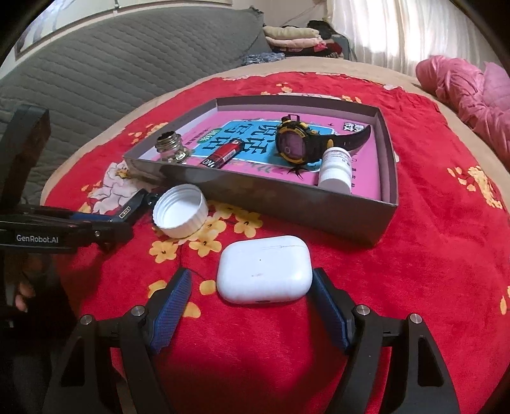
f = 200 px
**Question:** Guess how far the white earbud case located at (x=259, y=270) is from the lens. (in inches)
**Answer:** Its depth is about 4.3 in.

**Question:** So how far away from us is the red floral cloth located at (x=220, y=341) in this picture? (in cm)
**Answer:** The camera is 9.3 cm from the red floral cloth located at (x=220, y=341).

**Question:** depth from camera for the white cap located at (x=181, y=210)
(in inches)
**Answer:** It's 6.7 in away.

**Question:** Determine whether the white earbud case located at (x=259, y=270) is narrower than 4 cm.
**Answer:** no

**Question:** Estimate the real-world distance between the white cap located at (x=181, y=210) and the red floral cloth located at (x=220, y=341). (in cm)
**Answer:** Just about 11.7 cm.

